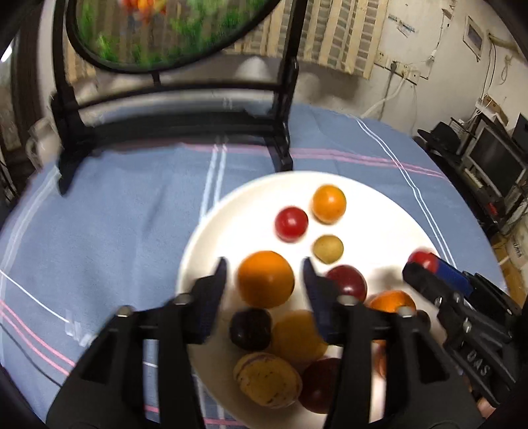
<question>Seen by the camera, which item is not farther right, the dark red plum or the mottled yellow fruit at pixel (267, 379)?</question>
<answer>the mottled yellow fruit</answer>
<question>If the dark red plum is towed to the right on screen, is it being pulled toward the mottled yellow fruit at pixel (267, 379)?</question>
<answer>no</answer>
